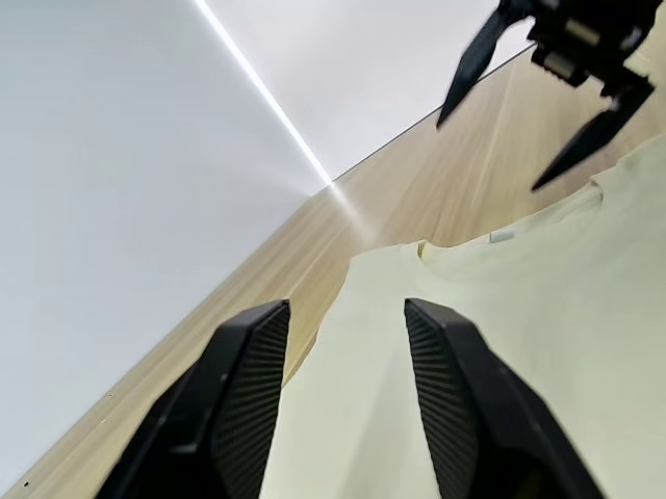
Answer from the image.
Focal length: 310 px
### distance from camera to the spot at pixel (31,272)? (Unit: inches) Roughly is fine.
20 inches

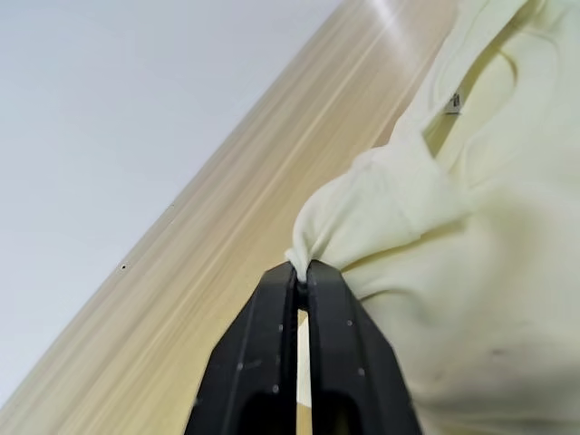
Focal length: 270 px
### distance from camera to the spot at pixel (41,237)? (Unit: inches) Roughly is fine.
15 inches

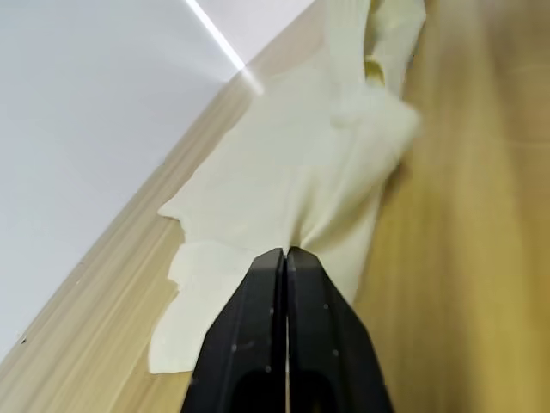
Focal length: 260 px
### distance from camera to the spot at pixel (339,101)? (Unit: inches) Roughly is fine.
8 inches

